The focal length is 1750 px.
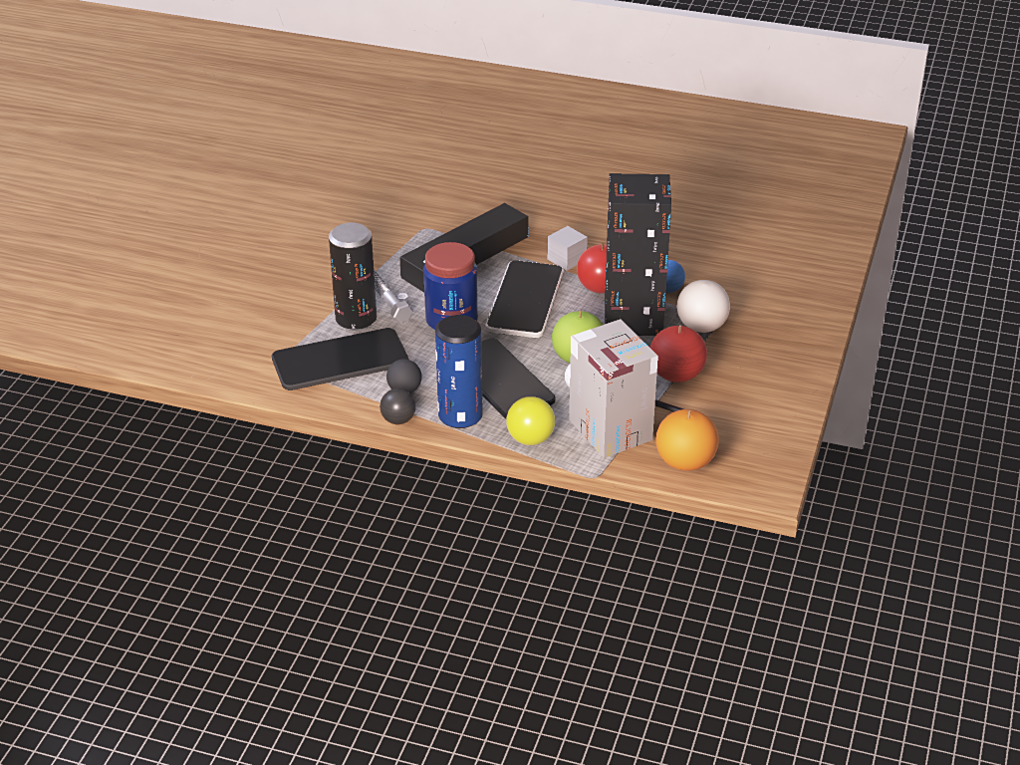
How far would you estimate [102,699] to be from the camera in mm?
2575

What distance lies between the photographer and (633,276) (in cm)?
215.1

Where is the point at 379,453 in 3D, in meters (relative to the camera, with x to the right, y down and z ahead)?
(-0.226, 0.123, 3.006)

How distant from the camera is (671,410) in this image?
2.088 metres

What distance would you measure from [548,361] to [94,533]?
1.036 m

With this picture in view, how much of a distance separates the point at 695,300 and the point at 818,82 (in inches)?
24.15

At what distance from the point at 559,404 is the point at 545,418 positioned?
0.308 ft

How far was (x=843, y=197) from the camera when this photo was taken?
8.078 feet

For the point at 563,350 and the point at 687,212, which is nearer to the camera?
the point at 563,350

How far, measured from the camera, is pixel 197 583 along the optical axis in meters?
2.763

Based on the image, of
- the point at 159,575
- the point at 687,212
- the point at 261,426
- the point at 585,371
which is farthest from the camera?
the point at 261,426

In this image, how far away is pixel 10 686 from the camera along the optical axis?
2.595 m

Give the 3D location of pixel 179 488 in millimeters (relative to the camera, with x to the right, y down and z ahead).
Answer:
(-556, 179, 2938)

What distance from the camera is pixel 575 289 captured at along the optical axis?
2.287 m

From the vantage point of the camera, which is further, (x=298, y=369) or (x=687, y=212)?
(x=687, y=212)

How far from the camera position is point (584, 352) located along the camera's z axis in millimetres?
1981

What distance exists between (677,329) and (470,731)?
0.751 m
